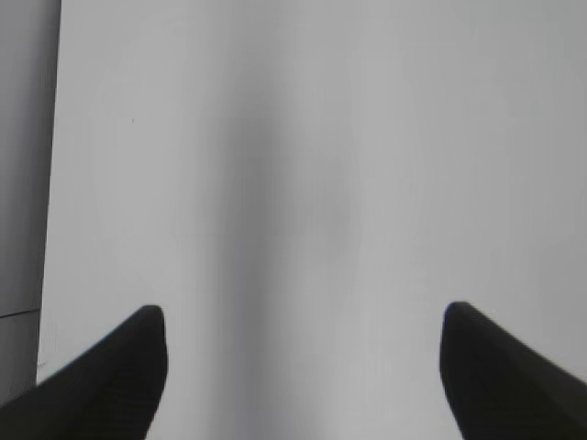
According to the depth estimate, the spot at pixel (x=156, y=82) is 36.0 cm from the camera.
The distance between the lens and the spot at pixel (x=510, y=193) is 31.4 cm.
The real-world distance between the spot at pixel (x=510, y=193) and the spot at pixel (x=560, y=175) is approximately 3.5 cm.
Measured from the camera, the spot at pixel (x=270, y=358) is 31.6 cm away.
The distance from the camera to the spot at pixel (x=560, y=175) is 31.1 cm.
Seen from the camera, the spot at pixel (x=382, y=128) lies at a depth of 33.1 cm.
